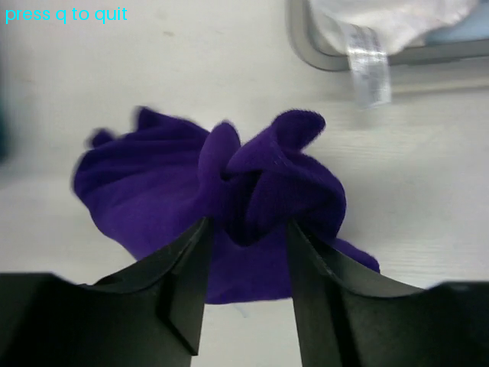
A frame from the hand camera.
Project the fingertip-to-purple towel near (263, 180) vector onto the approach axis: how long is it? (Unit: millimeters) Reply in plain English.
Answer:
Approximately 10 mm.
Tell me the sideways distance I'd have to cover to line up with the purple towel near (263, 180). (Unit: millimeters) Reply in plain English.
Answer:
About 8 mm to the right.
